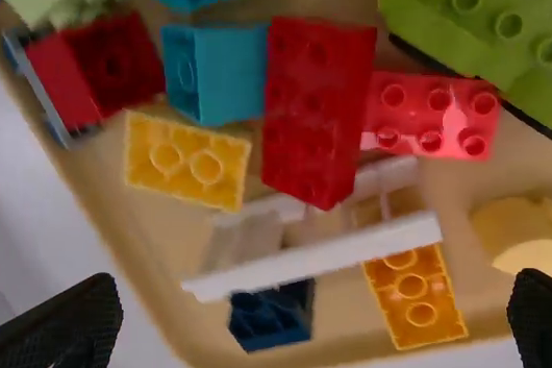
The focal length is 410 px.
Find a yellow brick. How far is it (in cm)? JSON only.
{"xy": [185, 160], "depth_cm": 15.4}
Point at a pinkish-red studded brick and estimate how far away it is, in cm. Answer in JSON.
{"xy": [430, 114], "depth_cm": 14.9}
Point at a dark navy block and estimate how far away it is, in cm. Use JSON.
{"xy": [272, 315], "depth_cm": 16.1}
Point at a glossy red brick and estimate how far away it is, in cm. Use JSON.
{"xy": [318, 112], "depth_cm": 13.5}
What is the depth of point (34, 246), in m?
0.214
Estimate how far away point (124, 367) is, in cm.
24.1
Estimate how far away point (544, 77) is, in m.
0.132
